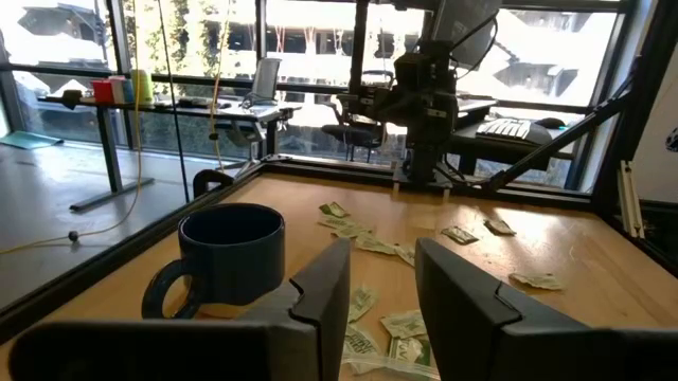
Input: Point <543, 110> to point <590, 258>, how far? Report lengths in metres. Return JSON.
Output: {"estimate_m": 3.0}
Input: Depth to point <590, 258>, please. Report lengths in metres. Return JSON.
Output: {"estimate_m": 0.5}
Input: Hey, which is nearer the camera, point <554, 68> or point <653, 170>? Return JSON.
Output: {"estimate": "point <653, 170>"}
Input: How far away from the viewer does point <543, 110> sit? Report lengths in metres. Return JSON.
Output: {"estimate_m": 3.0}
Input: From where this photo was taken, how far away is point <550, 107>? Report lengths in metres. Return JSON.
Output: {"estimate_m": 3.0}
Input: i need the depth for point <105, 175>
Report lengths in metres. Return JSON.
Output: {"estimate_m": 3.1}
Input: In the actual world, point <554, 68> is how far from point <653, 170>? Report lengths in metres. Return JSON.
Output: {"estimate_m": 2.7}
